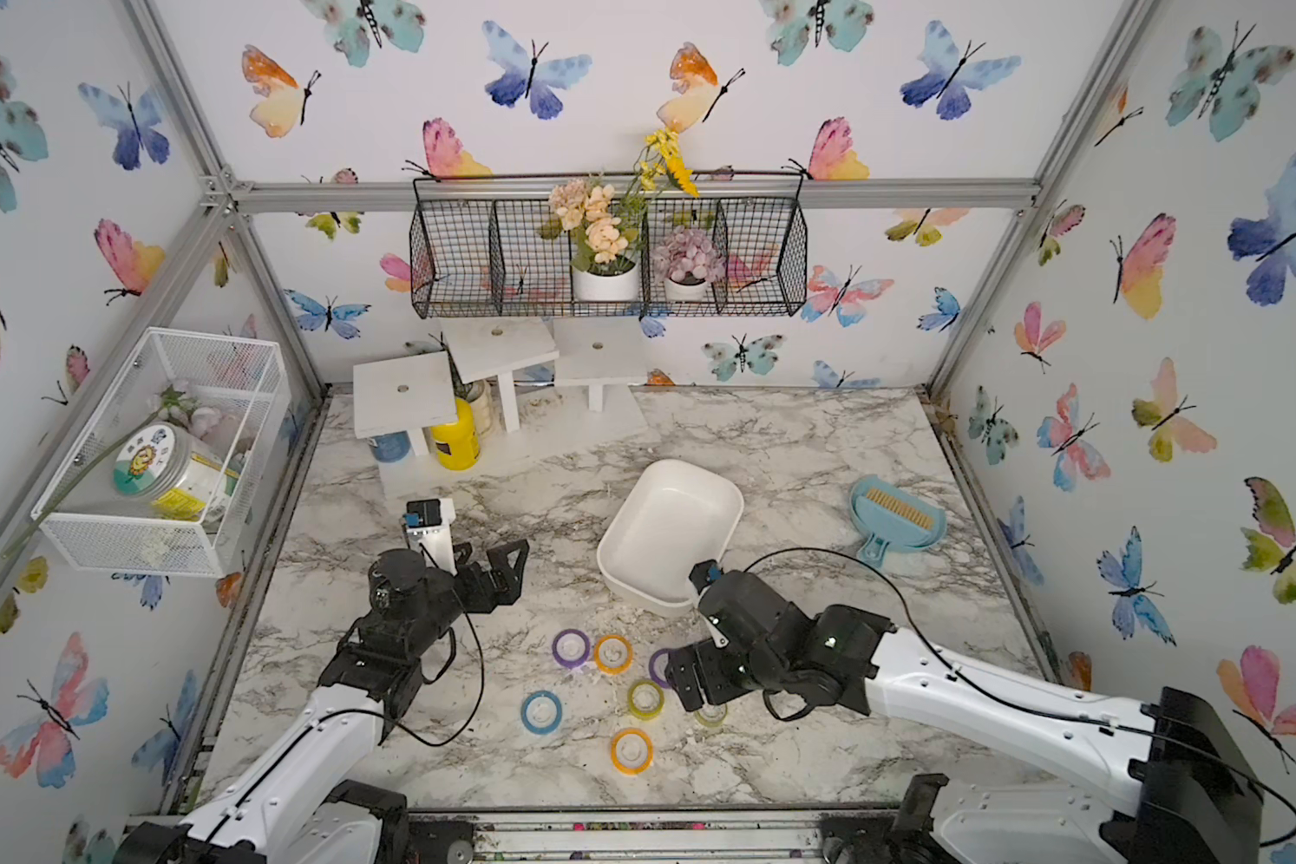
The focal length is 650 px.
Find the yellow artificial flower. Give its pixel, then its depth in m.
(669, 159), 0.829 m
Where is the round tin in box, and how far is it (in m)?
(157, 459), 0.643 m
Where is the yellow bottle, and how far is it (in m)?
(455, 446), 1.040 m
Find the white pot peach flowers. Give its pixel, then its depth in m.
(601, 224), 0.820 m
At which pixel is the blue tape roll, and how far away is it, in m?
(526, 721), 0.850 m
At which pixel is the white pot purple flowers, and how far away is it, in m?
(689, 259), 0.889 m
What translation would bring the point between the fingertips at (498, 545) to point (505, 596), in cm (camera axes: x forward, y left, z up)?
-8.7, -2.1, -4.7
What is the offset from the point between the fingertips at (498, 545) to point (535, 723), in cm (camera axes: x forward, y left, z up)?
0.7, -4.8, -23.3
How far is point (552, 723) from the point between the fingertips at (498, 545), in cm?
24.2
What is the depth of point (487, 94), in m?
0.872
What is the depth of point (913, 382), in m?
1.267
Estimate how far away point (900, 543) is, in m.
1.001
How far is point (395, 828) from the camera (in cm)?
66.3
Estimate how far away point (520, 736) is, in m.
0.843
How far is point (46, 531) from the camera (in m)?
0.599
